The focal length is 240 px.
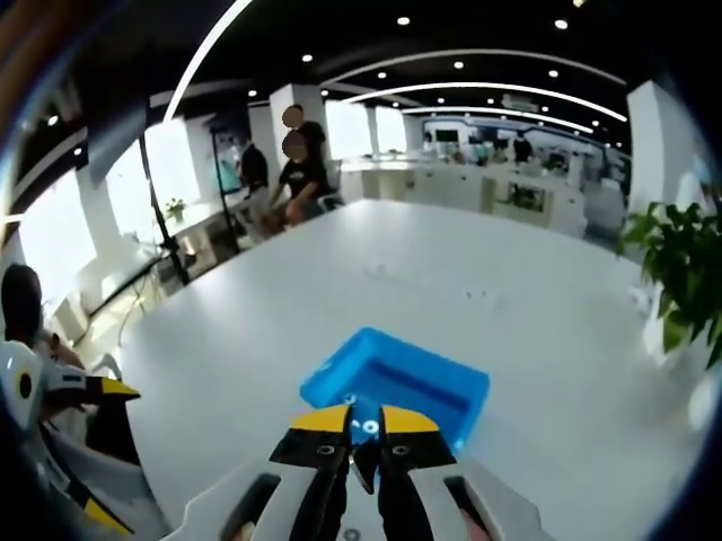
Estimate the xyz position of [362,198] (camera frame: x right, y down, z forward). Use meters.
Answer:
(-0.018, -1.123, 2.834)

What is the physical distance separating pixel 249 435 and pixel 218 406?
0.07 metres

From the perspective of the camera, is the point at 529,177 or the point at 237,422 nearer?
the point at 237,422

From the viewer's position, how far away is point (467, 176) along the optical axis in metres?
1.98

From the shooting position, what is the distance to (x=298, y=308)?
43.7cm

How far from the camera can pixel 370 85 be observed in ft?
10.36

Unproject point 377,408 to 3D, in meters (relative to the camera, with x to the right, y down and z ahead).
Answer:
(0.015, 0.140, 0.255)

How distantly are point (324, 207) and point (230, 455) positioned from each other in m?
1.99

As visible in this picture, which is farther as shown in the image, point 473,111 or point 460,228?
point 473,111

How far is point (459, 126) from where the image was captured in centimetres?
407.8

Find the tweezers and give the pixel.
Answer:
[363,453]

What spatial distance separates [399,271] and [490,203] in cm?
243.6

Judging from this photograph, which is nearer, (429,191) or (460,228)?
(460,228)

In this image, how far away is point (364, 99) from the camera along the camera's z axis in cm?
392.4

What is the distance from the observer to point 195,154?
2.42m

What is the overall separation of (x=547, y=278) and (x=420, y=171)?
222.6 centimetres

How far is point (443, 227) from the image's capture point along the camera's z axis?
716 millimetres

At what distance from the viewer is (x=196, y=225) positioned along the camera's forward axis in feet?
5.07
